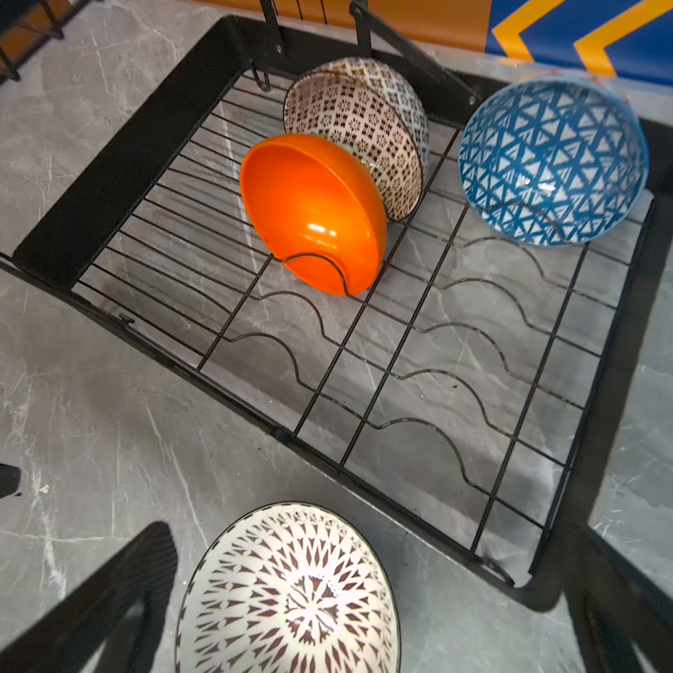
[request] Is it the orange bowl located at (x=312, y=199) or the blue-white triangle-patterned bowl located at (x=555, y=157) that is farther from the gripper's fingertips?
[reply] The blue-white triangle-patterned bowl.
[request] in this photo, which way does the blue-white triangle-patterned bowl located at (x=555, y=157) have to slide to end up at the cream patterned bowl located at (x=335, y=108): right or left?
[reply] Left.
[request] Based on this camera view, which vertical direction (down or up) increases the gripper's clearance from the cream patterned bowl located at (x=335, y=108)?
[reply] Down.
